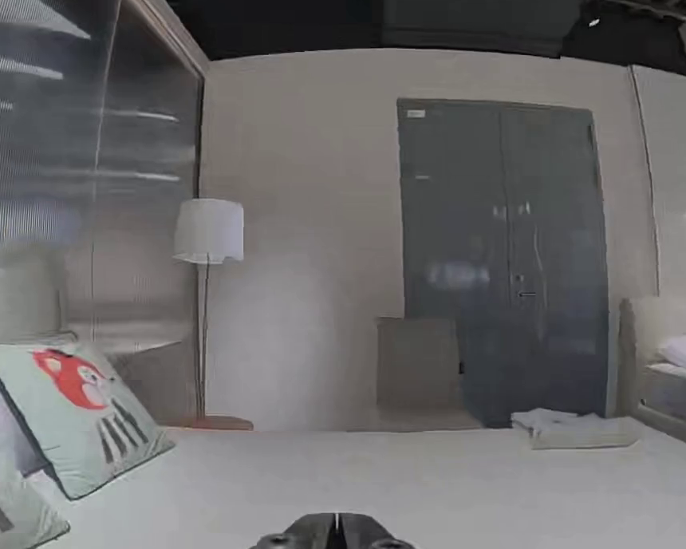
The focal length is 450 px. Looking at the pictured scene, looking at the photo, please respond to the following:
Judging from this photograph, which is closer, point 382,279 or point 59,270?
point 59,270

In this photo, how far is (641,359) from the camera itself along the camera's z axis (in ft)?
8.305

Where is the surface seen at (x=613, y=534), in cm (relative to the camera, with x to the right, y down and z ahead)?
(44.4, 41.0, 56.8)

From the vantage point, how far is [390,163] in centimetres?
299.1

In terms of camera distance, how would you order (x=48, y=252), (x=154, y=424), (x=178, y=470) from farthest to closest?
(x=48, y=252)
(x=154, y=424)
(x=178, y=470)

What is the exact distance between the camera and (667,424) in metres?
2.150

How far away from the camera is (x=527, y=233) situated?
114.66 inches

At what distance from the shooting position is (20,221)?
4.297ft

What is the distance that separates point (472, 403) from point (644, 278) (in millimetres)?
1579

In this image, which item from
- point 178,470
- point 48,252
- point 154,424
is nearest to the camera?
point 178,470

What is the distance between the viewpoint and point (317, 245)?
2.949 metres

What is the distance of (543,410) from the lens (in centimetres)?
127.2

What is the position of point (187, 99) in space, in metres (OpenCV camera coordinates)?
(-1.061, -1.223, 2.883)

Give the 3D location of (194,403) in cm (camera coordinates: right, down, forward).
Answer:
(-95.5, 80.6, 271.1)

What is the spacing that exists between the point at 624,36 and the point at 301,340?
11.722 ft

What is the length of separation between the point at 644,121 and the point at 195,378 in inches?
148.66

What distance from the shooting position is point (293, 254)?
294.5 centimetres

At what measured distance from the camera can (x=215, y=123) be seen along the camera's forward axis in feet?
10.114

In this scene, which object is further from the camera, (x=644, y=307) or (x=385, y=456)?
(x=644, y=307)

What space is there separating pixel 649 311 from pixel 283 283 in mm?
2475

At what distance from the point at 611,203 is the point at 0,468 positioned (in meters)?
3.519

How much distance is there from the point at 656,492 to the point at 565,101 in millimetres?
3038

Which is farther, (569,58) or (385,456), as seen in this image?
(569,58)
